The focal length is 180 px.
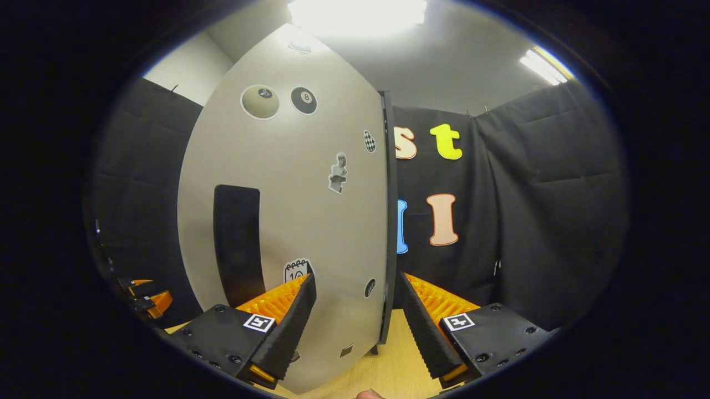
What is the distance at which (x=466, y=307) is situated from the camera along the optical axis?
0.260 ft

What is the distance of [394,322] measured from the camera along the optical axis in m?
0.591

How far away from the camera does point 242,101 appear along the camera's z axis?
0.111 meters

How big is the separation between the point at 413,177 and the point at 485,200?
43.6 centimetres

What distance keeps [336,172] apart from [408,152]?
785mm

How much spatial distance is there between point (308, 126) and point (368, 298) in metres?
0.330

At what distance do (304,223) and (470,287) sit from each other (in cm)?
103.7

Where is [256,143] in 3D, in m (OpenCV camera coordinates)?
(-0.088, -0.061, 0.132)

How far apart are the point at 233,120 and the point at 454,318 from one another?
22.1cm

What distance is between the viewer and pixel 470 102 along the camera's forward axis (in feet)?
3.046

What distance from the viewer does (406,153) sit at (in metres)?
0.898

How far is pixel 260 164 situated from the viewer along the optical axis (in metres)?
0.137

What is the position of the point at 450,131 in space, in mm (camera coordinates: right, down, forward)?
(597, -521, 921)

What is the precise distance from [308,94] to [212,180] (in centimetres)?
17.0

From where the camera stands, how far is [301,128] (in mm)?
177

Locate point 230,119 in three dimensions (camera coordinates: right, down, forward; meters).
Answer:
(-0.106, -0.080, 0.106)

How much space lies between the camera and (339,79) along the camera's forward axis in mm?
241

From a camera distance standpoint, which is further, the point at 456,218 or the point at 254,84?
the point at 456,218

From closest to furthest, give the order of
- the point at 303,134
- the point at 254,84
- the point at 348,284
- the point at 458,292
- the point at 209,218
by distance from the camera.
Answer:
1. the point at 209,218
2. the point at 254,84
3. the point at 303,134
4. the point at 348,284
5. the point at 458,292

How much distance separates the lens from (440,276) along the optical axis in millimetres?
790

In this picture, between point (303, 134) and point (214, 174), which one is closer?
point (214, 174)

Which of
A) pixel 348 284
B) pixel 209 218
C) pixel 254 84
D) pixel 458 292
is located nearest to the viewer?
pixel 209 218

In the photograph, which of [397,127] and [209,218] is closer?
[209,218]
